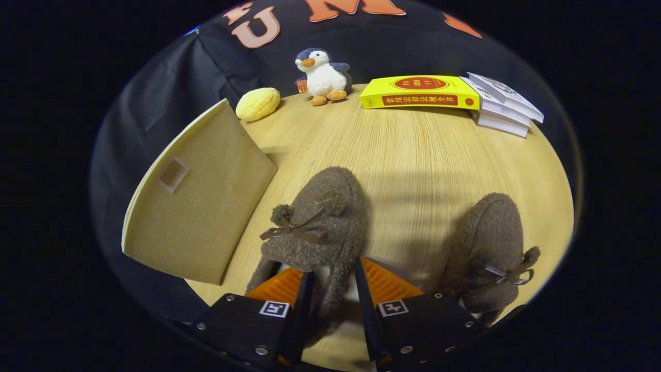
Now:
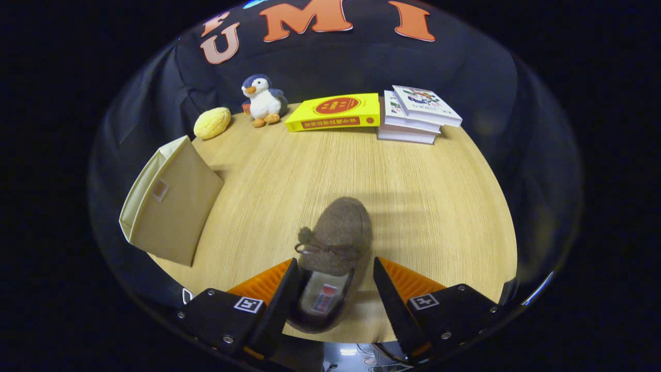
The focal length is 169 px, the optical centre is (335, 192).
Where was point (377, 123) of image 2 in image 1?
[476, 106]
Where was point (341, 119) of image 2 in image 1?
[435, 96]
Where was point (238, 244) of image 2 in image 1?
hidden
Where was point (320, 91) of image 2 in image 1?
[386, 73]
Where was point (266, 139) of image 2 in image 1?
[333, 117]
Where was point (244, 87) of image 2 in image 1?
[298, 59]
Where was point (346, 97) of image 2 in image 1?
[425, 77]
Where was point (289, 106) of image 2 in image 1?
[353, 86]
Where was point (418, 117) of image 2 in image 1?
[512, 106]
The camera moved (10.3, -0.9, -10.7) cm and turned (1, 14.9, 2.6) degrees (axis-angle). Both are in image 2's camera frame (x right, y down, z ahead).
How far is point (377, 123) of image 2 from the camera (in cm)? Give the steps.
Same point in image 1: (476, 106)
Lens distortion: too large to triangulate
Depth by eye ≈ 37.1 cm
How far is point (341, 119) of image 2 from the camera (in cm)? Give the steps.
Same point in image 1: (435, 96)
Lens distortion: too large to triangulate
Depth by eye ≈ 38.5 cm
